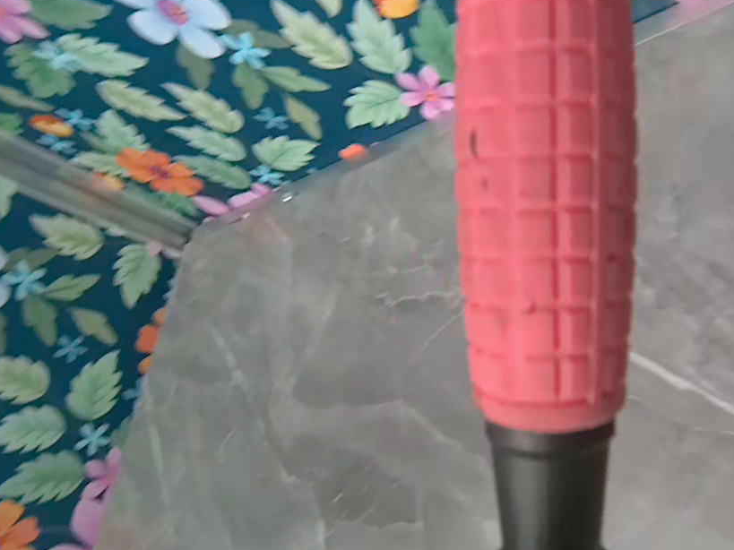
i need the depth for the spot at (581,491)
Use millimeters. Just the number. 66
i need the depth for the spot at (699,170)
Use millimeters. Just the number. 320
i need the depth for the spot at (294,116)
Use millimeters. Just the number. 645
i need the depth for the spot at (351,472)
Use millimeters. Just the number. 465
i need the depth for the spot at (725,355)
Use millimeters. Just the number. 271
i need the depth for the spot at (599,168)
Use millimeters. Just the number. 60
